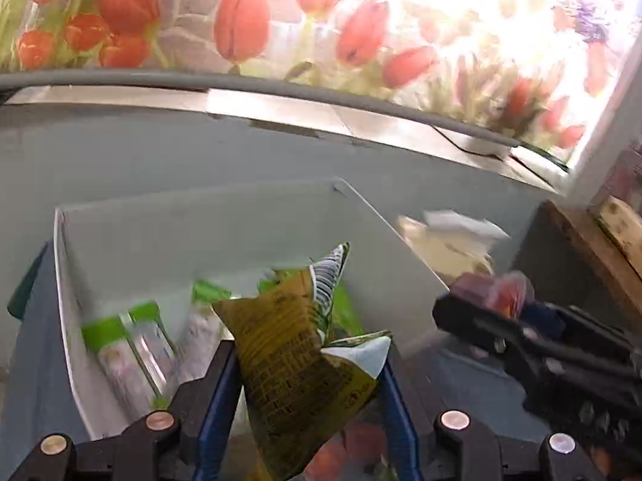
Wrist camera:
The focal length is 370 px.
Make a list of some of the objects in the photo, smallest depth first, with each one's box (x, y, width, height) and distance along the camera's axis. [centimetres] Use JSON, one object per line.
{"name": "green snack package", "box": [82, 316, 74, 105], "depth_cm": 28.9}
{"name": "green snack package", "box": [127, 301, 51, 108], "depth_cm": 29.1}
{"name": "white storage box", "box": [54, 180, 392, 259], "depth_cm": 30.0}
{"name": "green snack package", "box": [178, 279, 55, 104], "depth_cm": 30.3}

